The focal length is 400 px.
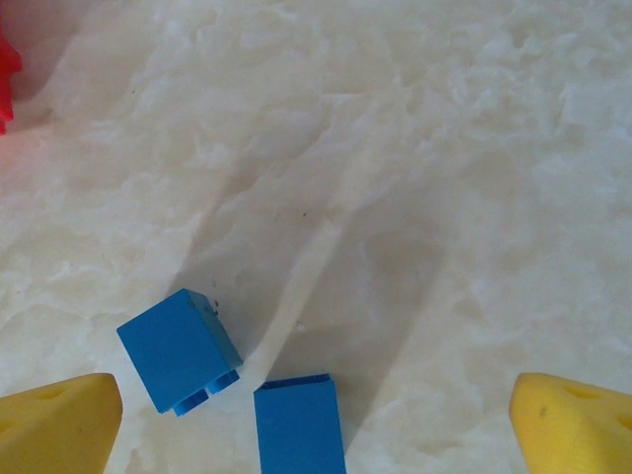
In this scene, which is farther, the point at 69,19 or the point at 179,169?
the point at 69,19

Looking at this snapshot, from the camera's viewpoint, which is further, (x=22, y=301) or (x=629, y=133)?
(x=629, y=133)

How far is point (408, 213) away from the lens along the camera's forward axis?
0.203 meters

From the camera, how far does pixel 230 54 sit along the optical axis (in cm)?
22.5

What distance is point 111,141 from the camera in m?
0.212

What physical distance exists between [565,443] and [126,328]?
0.150 meters

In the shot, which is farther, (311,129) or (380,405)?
(311,129)

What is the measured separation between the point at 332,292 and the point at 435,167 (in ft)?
0.277

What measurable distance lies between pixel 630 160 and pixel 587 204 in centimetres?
3.6

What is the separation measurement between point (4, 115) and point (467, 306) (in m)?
0.234

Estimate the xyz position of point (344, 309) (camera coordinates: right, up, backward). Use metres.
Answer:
(0.014, -0.035, -0.191)

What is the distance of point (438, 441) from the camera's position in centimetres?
17.7

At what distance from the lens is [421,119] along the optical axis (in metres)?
0.215

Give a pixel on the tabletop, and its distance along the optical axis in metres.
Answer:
(415, 138), 0.213 metres

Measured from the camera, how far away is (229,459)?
6.88 inches

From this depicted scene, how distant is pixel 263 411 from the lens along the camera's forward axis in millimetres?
152

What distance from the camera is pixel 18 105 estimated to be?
0.710ft

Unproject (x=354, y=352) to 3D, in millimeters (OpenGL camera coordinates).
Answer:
(18, -54, -186)
